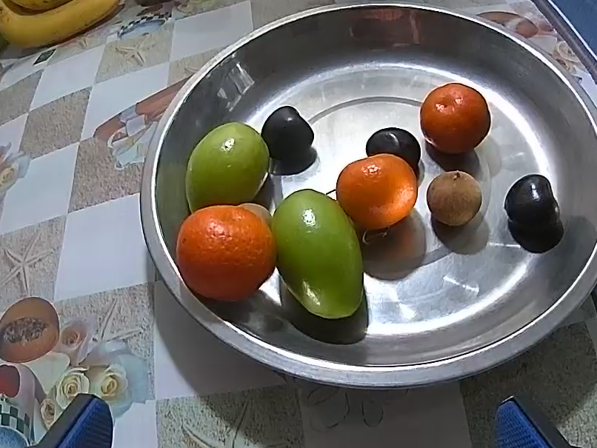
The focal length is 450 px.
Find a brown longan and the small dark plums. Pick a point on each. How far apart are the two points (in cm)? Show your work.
Brown longan: at (455, 197), depth ≈ 19.0 cm
Small dark plums: at (534, 212), depth ≈ 18.4 cm
Offset in the image plane ≈ 3.8 cm
Depth offset = 19.0 − 18.4 = 0.6 cm
Total distance = √(offset in the image plane² + depth offset²) = √(3.8² + 0.6²) = 3.8 cm
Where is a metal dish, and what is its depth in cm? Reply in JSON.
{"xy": [562, 115], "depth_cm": 20.2}
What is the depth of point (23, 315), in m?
0.229
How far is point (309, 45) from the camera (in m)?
0.260
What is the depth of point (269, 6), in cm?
31.9
